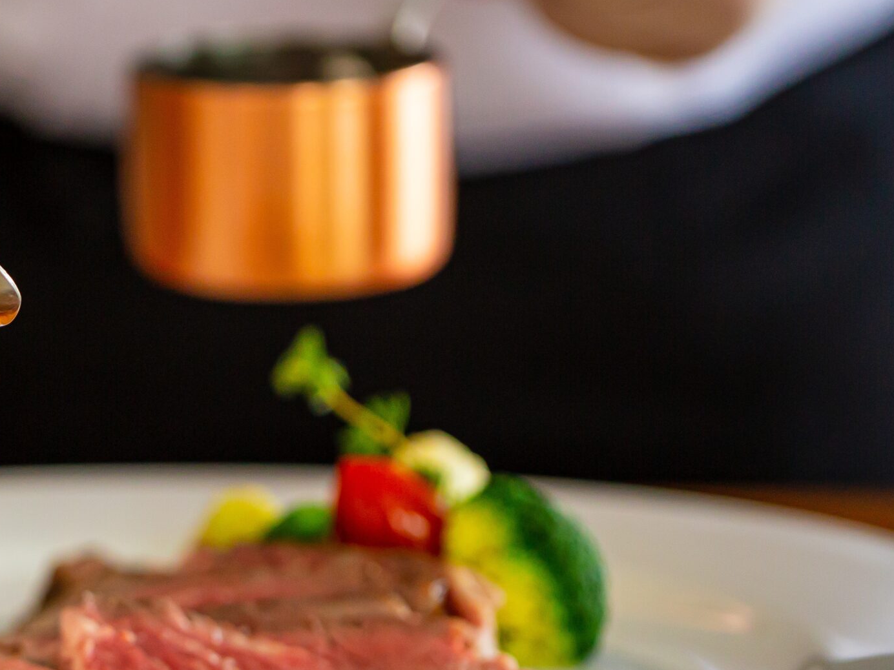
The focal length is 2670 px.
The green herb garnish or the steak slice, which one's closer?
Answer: steak slice
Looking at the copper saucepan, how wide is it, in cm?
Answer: 6.8
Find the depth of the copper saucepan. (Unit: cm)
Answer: 54.6
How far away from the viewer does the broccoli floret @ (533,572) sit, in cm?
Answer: 50.4
